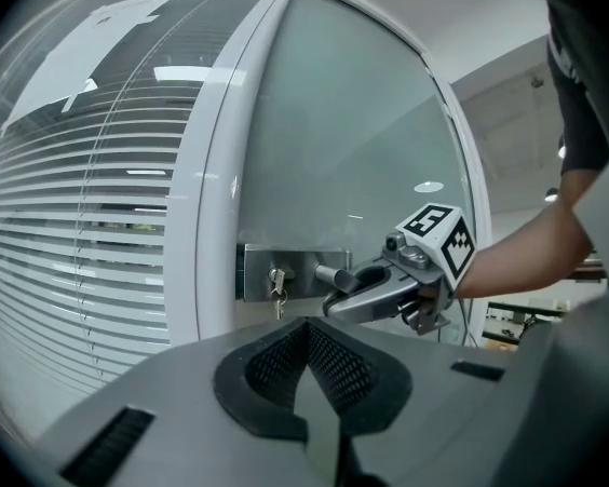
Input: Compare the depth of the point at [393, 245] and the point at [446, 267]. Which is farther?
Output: point at [393, 245]
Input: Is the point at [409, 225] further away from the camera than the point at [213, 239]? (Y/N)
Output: Y
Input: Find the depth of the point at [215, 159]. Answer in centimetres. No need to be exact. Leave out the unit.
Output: 14
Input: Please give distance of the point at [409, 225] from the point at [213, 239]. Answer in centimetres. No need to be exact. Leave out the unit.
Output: 23
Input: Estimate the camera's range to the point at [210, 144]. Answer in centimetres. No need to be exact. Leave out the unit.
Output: 14
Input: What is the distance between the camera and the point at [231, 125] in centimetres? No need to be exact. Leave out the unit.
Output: 15
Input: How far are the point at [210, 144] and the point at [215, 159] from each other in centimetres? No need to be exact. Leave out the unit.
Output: 2
